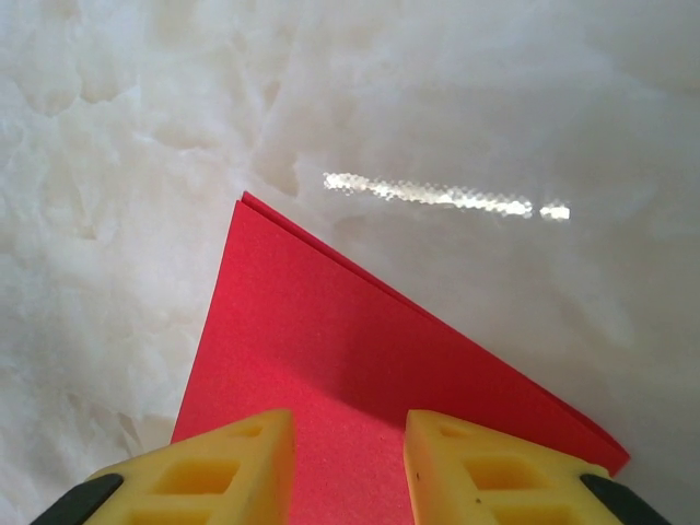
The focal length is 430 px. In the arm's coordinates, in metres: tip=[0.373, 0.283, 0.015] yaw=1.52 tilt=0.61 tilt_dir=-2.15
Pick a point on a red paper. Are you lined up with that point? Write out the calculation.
Red paper: at (329, 329)
Where the gripper would land if lowered vertically: (366, 418)
Gap right in the image: about -0.009 m
Gap up in the image: about 0.020 m
Image right, in the arm's axes = (cos(yaw), sin(yaw)) = (cos(1.52), sin(1.52)) = (0.051, 0.999)
Image up, in the arm's axes = (-sin(yaw), cos(yaw)) = (-0.999, 0.051)
Move = gap right * image right + gap up * image up = -0.009 * (0.051, 0.999) + 0.020 * (-0.999, 0.051) = (-0.020, -0.008) m
New position = tip + move = (0.373, 0.283) + (-0.020, -0.008) = (0.353, 0.275) m
Length of the move = sqrt((-0.020)^2 + (-0.008)^2) = 0.022 m
Lined up (within 0.02 m)? 0.022 >= 0.02, so no
